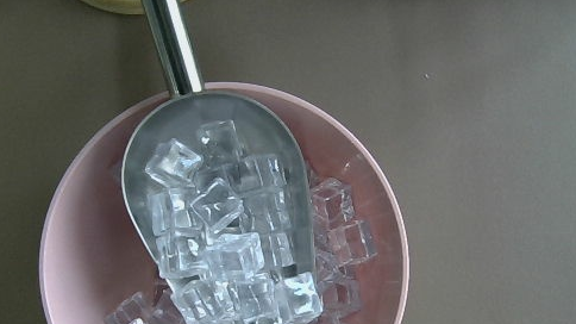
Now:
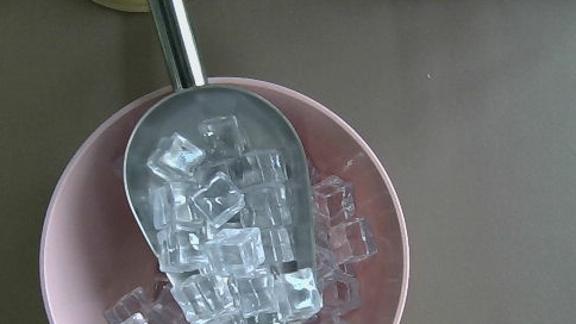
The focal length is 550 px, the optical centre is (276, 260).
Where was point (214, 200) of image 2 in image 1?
[213, 207]
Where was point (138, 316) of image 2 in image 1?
[139, 321]
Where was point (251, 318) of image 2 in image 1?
[252, 323]
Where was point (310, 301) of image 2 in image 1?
[310, 306]
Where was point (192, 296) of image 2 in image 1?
[192, 301]
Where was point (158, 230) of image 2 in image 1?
[157, 236]
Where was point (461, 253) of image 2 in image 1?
[460, 253]
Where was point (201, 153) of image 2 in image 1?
[199, 158]
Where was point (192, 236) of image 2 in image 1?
[191, 242]
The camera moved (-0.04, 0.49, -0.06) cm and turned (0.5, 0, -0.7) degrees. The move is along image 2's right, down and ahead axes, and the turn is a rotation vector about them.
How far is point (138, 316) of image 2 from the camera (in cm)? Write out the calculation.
In image 1: (139, 321)
Lens distortion: small
Corrected for the turn = (139, 321) rotated by (-0.5, 0, 0.7) degrees = (138, 324)
Disparity in y = 324 - 316 = 8 px, too small to triangulate
Estimated depth ≈ 33.5 cm
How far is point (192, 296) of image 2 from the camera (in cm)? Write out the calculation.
In image 1: (192, 301)
Lens distortion: small
Corrected for the turn = (192, 301) rotated by (-0.5, 0, 0.7) degrees = (191, 305)
Disparity in y = 305 - 296 = 9 px, too small to triangulate
Estimated depth ≈ 30.5 cm
